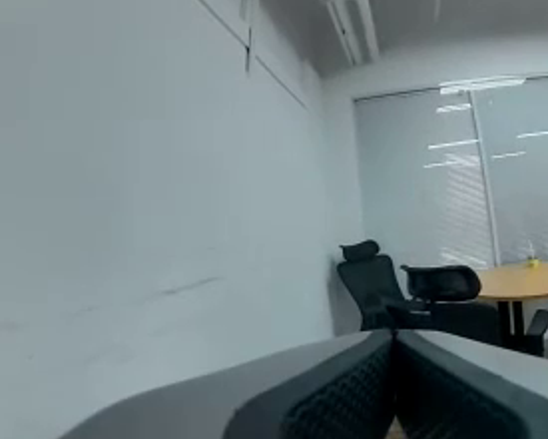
Give me the direct distance from point (x=493, y=126) to point (x=393, y=88). In cm, please.
88
Give me the direct distance from point (x=244, y=274) to point (x=252, y=340). In cm, please.
26
Give me the direct distance from point (x=485, y=254) to point (x=333, y=190). In cm, please.
130
